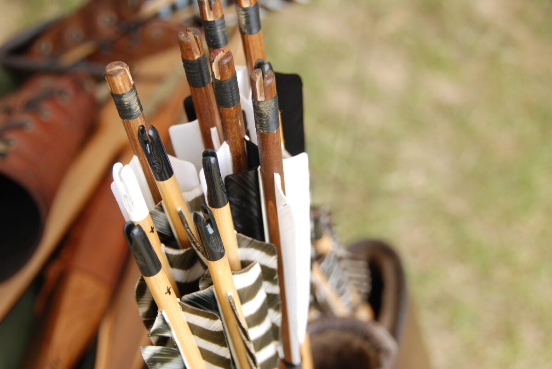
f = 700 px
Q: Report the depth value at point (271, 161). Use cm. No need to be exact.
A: Roughly 27 centimetres
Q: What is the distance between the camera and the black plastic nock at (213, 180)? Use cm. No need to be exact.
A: Roughly 25 centimetres
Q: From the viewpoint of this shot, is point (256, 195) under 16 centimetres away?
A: Nope
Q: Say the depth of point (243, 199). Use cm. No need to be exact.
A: Roughly 29 centimetres
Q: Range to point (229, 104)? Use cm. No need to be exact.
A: Roughly 27 centimetres
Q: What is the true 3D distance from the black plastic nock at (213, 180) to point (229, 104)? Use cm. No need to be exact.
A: Roughly 3 centimetres
